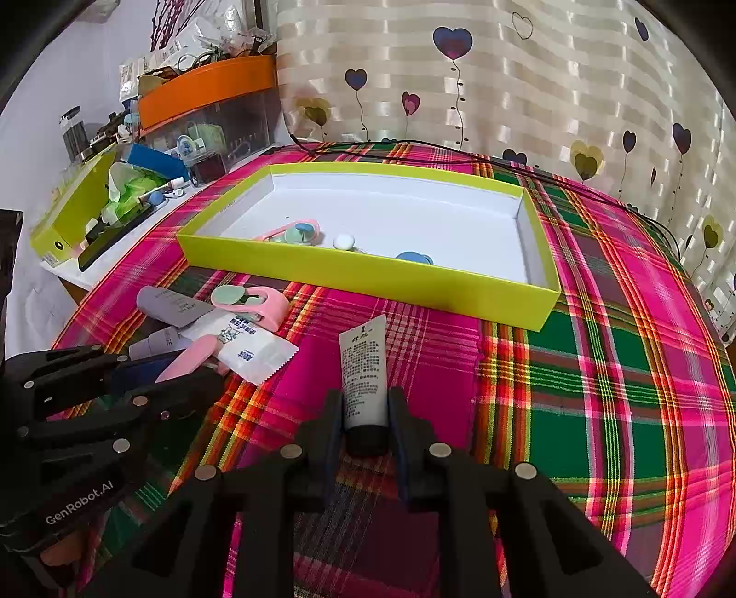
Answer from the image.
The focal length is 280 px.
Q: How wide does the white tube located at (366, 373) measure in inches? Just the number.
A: 0.8
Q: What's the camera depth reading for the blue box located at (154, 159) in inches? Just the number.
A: 13.3
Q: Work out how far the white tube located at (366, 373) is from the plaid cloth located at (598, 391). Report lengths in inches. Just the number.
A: 5.4
